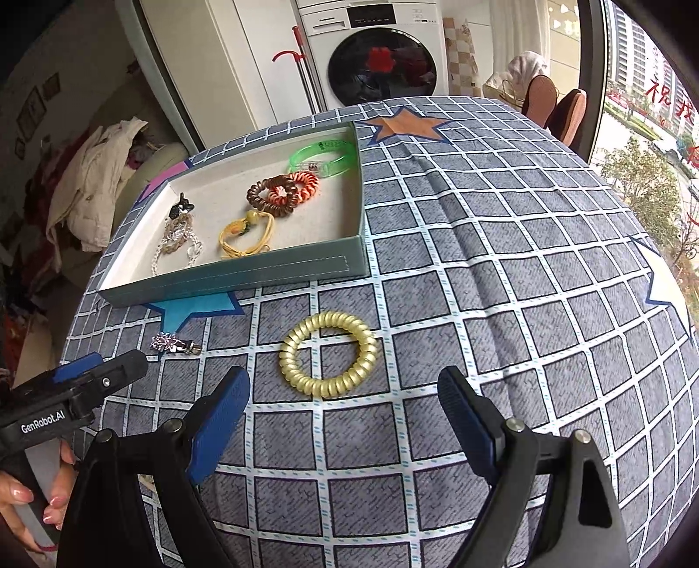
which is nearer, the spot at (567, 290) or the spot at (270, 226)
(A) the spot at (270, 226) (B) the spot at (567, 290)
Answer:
B
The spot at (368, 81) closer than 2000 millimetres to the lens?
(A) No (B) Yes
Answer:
B
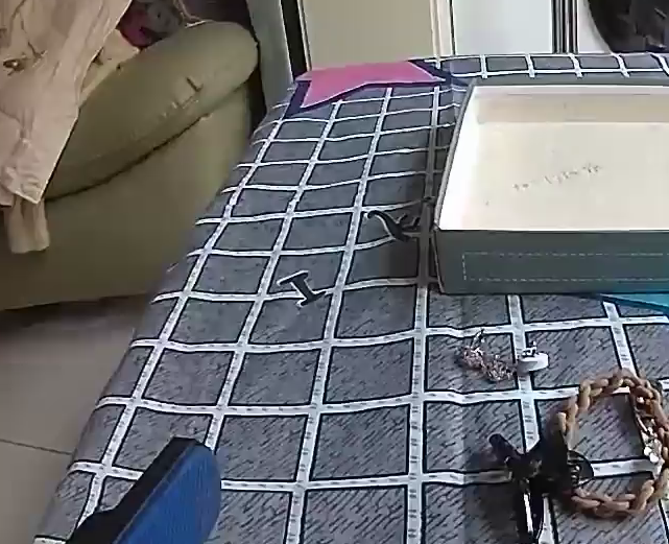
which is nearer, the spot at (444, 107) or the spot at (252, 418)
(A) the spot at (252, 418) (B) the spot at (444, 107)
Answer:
A
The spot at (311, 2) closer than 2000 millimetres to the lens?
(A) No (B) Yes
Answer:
B
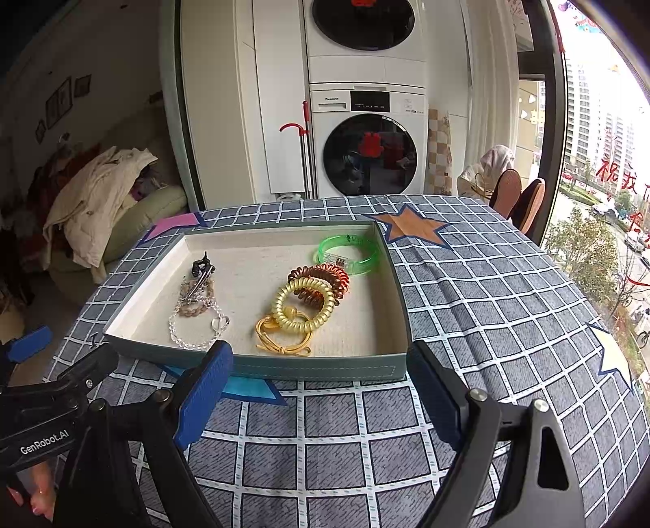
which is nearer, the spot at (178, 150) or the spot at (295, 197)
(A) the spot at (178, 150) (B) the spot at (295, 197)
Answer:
A
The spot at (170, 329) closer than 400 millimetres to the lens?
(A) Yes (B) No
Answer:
A
